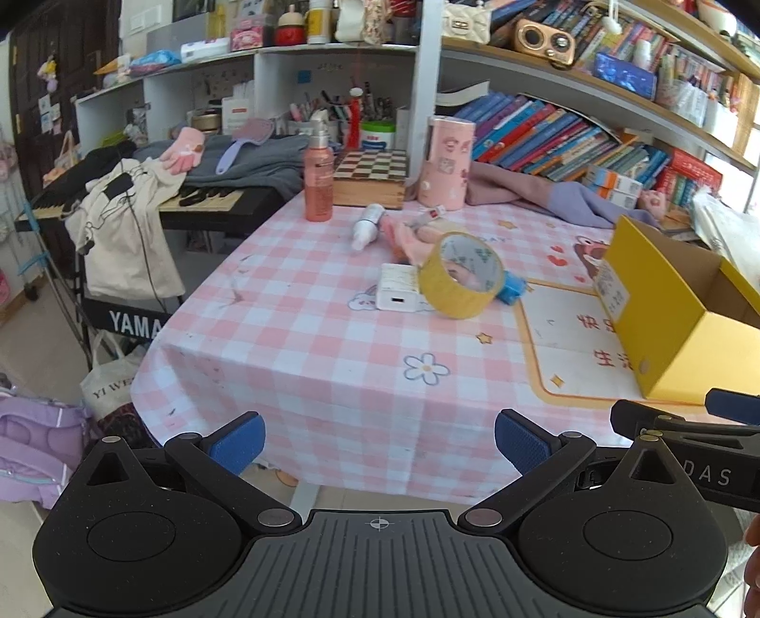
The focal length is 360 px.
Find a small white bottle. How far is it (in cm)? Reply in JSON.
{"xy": [366, 232], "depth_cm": 44.9}
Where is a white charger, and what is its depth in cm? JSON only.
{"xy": [397, 294], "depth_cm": 35.5}
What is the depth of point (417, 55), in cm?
57.3
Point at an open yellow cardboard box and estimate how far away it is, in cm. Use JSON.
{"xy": [665, 304], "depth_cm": 27.4}
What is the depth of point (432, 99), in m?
0.625
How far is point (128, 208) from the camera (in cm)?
53.2
